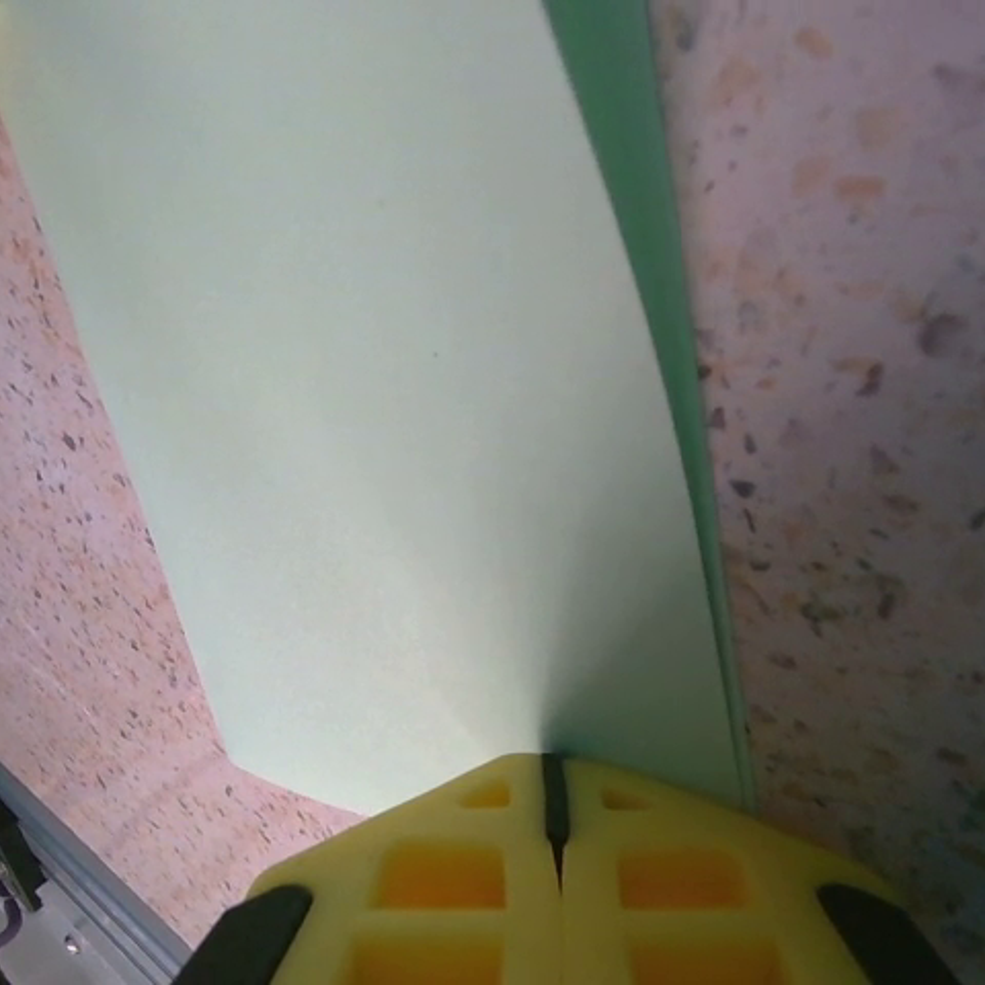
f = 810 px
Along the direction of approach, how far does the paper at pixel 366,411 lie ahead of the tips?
12 mm.
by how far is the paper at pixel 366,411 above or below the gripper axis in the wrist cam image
Up by 43 mm.
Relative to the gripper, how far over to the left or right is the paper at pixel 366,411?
Left by 21 mm.
